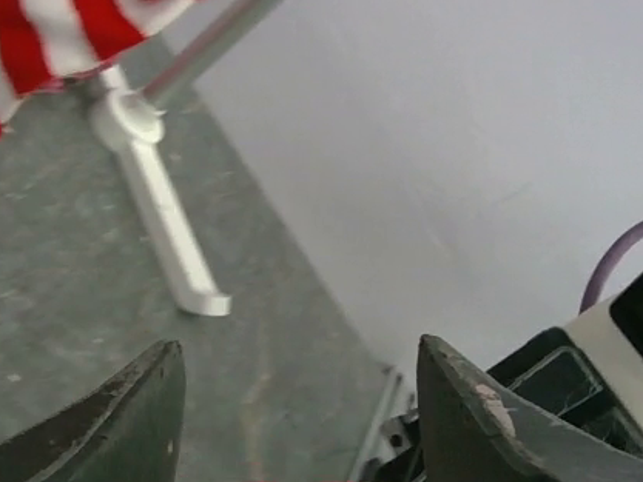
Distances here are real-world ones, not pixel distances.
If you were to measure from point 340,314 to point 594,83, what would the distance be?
37.3cm

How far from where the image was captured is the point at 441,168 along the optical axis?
766mm

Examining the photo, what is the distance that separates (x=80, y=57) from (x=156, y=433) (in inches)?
4.64

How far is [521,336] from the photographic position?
786 millimetres

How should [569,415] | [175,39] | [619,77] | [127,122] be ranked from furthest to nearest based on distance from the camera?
[175,39]
[619,77]
[127,122]
[569,415]

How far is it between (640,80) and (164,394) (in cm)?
71.0

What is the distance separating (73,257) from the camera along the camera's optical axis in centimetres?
43.3

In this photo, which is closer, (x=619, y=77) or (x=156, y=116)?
(x=156, y=116)

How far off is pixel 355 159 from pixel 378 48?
126 millimetres

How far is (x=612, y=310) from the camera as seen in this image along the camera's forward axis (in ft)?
0.905

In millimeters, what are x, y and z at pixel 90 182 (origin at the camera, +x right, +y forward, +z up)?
(-173, 495, 43)

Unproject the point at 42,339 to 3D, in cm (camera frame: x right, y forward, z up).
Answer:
(-15.9, 37.2, -5.6)

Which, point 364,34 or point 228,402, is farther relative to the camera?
point 364,34

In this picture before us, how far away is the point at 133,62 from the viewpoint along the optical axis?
26.44 inches

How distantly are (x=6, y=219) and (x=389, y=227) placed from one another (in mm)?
476

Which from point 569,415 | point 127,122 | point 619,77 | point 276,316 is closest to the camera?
point 569,415

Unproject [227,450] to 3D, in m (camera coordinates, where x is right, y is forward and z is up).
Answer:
(-0.066, 0.461, -0.148)

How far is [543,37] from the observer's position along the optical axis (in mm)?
715

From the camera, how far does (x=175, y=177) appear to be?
61.4cm

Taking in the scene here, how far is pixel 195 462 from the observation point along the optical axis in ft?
1.394

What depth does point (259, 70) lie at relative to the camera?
78.5 cm

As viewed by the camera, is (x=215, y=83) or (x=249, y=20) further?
(x=215, y=83)

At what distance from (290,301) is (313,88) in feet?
0.840
